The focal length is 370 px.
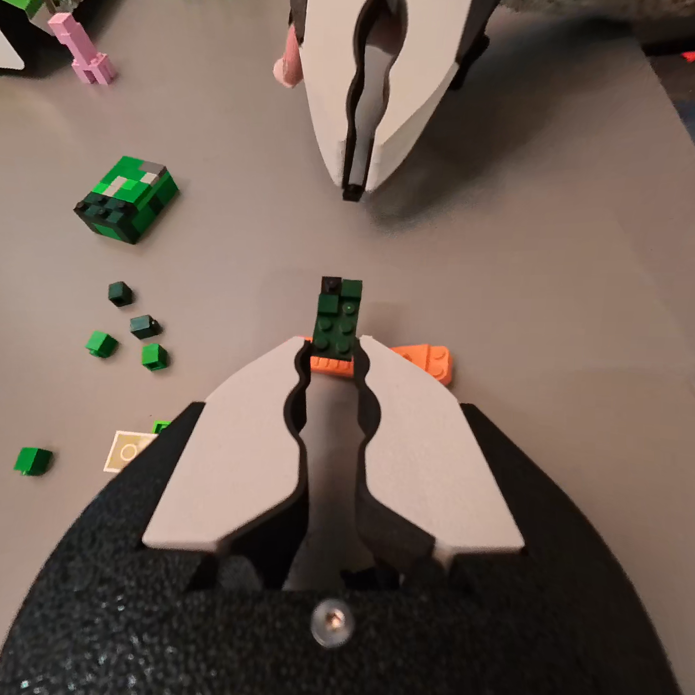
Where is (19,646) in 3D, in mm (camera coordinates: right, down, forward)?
(-45, 41, 46)

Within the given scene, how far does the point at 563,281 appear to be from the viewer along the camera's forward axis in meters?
0.18

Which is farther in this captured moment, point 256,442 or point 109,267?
point 109,267

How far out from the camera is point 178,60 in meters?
0.30

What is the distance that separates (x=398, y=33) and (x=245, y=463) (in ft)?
0.72

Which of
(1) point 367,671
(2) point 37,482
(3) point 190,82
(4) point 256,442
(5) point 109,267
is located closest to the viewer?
(1) point 367,671

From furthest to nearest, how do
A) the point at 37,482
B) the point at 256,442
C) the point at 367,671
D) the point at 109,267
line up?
the point at 109,267 → the point at 37,482 → the point at 256,442 → the point at 367,671

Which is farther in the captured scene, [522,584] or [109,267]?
[109,267]

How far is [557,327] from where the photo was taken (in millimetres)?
169

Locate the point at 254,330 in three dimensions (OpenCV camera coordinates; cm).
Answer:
(-4.6, -0.7, 17.9)

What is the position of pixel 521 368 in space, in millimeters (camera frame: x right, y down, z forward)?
(74, 10, 161)

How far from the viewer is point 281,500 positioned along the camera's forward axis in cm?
6.8

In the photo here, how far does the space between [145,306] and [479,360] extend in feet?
0.56

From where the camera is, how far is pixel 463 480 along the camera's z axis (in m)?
0.07

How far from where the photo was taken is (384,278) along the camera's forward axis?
0.19m

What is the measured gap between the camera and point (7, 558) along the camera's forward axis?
0.14 metres

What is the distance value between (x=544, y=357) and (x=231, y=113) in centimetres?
25.6

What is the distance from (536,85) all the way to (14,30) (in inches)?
16.14

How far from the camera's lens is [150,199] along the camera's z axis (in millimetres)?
213

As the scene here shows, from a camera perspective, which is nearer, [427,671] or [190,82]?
[427,671]

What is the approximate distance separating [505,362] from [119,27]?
0.44 m

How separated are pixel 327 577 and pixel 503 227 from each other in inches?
7.18

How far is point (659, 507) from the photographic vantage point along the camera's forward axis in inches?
5.23
